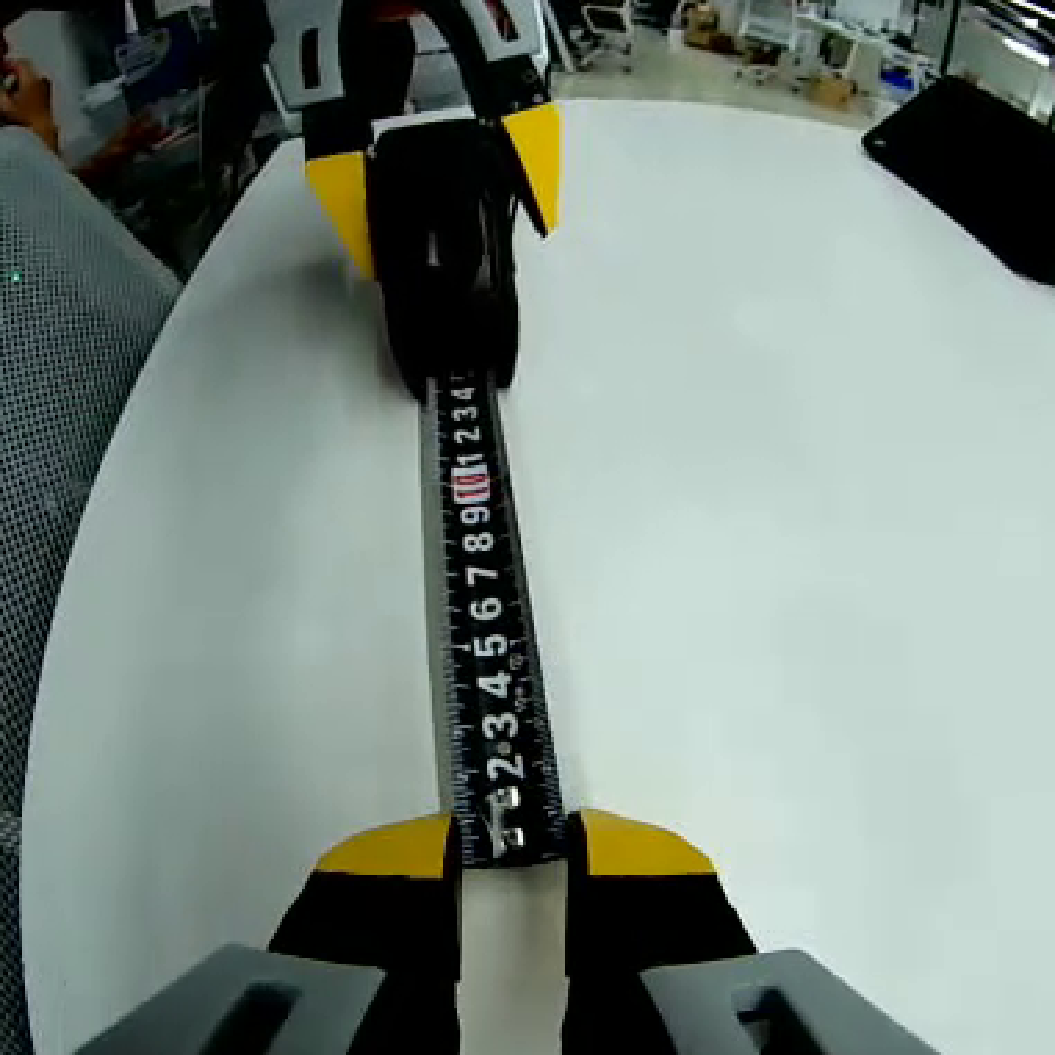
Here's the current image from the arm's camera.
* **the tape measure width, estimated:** 22mm
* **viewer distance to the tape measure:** 117mm
